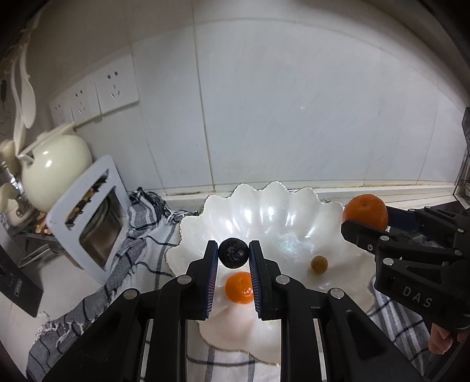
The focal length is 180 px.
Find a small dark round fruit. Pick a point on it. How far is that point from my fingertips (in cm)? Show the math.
Where the fingertips would meet: at (232, 246), depth ≈ 13.1 cm
Small dark round fruit: at (234, 252), depth ≈ 11.8 cm
Ahead = object depth - fingertip depth = 11.8 - 13.1 = -1.3 cm
Right of the fingertips ≈ 0.1 cm
Down from the fingertips ≈ 0.1 cm
Distance = sqrt(ahead^2 + right^2 + down^2) = sqrt((-1.3)^2 + 0.1^2 + 0.1^2) = 1.3 cm
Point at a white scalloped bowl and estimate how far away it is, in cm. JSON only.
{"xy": [294, 227], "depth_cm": 30.8}
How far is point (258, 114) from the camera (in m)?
0.27
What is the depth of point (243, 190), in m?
0.32
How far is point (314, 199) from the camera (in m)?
0.30
